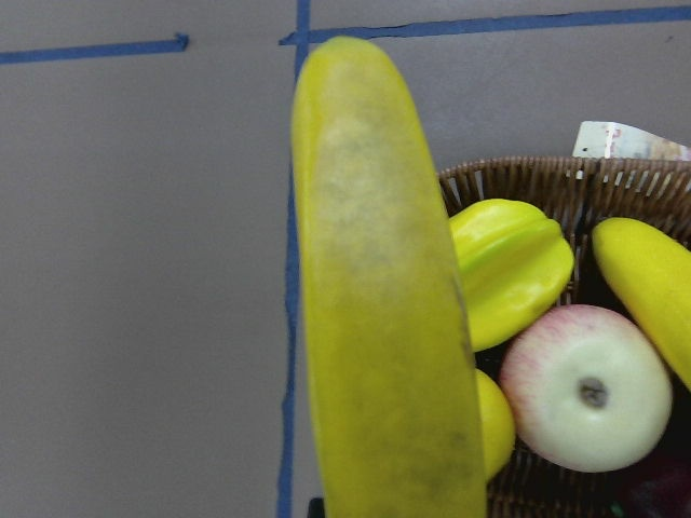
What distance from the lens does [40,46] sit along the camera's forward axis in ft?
1.300

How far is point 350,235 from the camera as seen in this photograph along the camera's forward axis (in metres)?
0.137

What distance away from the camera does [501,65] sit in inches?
13.14

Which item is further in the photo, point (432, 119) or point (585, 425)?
point (432, 119)

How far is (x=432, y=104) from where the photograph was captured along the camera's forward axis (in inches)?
13.30

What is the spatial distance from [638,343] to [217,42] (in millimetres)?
336

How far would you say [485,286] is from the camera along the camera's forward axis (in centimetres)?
25.2

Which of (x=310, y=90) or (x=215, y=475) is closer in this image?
(x=310, y=90)

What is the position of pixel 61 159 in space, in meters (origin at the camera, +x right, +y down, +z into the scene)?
(-0.218, -0.075, 0.380)

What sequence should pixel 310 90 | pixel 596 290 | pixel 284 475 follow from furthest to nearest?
pixel 284 475 > pixel 596 290 > pixel 310 90

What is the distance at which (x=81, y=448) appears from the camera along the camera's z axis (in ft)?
1.144

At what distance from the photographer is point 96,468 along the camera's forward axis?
0.345 metres

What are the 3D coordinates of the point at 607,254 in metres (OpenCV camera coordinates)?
(0.137, -0.002, 0.262)

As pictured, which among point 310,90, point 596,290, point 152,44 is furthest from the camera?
point 152,44

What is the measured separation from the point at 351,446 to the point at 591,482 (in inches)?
8.60

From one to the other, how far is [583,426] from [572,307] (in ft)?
0.189

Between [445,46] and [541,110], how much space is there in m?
0.078

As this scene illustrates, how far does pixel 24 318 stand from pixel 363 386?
1.121 feet

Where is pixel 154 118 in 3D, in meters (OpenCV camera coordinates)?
(-0.143, -0.104, 0.371)

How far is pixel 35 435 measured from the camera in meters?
0.356

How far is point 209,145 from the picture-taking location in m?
0.361

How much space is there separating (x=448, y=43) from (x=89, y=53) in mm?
275

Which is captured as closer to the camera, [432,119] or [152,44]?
[432,119]
